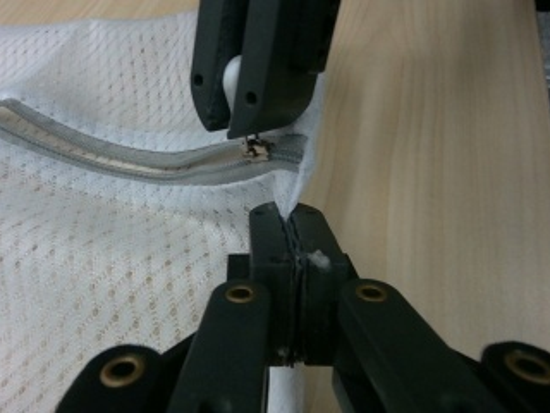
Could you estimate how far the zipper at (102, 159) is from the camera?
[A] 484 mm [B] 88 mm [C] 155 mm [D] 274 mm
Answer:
C
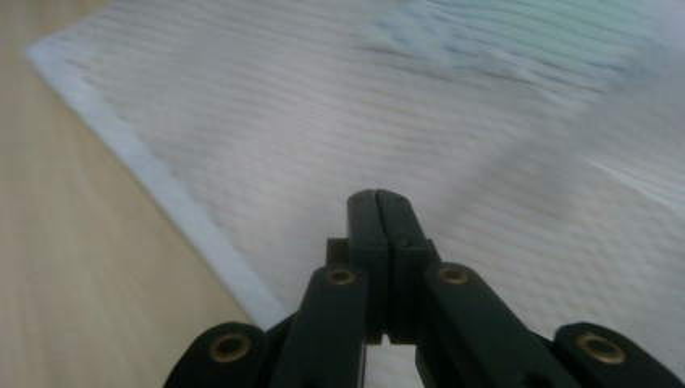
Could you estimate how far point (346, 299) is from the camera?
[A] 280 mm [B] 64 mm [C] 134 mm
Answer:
B
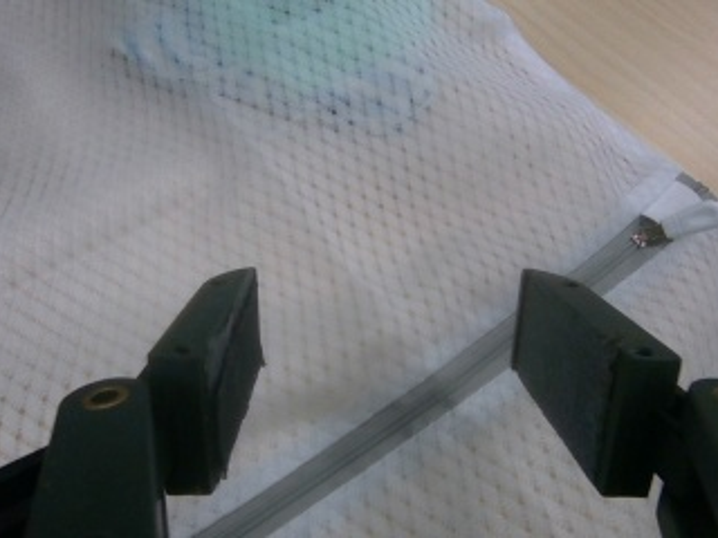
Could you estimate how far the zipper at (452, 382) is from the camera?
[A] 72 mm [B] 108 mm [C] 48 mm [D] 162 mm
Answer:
D
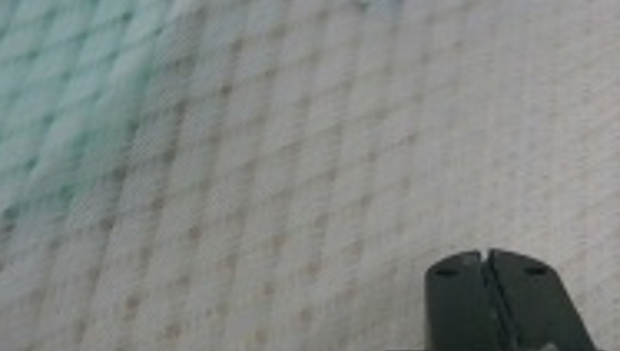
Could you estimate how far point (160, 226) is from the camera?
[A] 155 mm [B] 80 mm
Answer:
A
